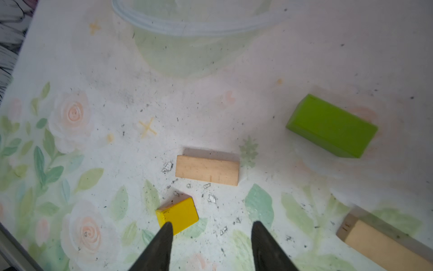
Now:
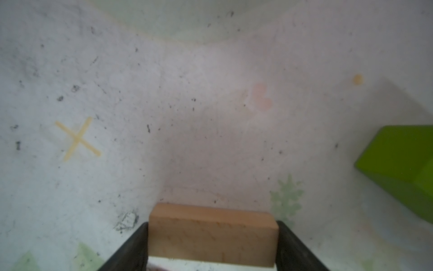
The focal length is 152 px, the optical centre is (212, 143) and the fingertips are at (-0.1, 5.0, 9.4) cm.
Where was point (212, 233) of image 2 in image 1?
[205, 164]
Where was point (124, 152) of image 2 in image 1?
[167, 131]
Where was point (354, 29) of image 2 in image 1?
[274, 57]
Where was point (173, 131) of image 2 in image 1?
[188, 119]
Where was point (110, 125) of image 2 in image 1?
[161, 119]
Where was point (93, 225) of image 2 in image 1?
[152, 170]
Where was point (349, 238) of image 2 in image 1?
[291, 171]
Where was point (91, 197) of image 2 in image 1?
[152, 155]
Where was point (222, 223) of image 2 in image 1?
[210, 159]
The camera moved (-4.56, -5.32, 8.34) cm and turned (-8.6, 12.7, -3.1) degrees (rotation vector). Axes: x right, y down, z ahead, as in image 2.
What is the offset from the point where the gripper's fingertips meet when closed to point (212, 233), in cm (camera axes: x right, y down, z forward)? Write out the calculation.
In image 1: (205, 164)
Lens distortion: small
With the camera's turn undone = (205, 164) rotated by (8.6, -12.7, 3.1) degrees = (170, 140)
Parallax in y = 140 - 233 = -93 px
Pixels from centre = 140 - 143 = -3 px
Depth = (focal length · move down - pixels from centre · move ahead) / parallax = (152 · (-5.32) - (-3) · 8.34) / (-93) = (-808.64 - (-25.02)) / (-93) = -783.62 / (-93) = 8.4 cm
Right of the camera ≈ 0.0 cm
Down from the camera ≈ 4.6 cm
From the fingertips = (right, down, depth) - fingertips = (0.0, 4.6, 8.4) - (-0.1, 5.0, 9.4) = (0.1, -0.4, -1.0) cm
If I closed now, would that point be between the fingertips? yes
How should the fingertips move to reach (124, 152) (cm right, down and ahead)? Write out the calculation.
In image 1: (167, 131)
Lens distortion: small, but non-square pixels can throw off triangulation
Depth by eye ≈ 9.8 cm
Right of the camera = (x - centre x) · depth / focal length = (124 - 212) · 9.8 / 152 = -5.7 cm
Down from the camera = (y - centre y) · depth / focal length = (152 - 143) · 9.8 / 152 = 0.6 cm
From the fingertips = (right, down, depth) - fingertips = (-5.7, 0.6, 9.8) - (-0.1, 5.0, 9.4) = (-5.6, -4.4, 0.4) cm
If I closed now, would that point be between the fingertips? no
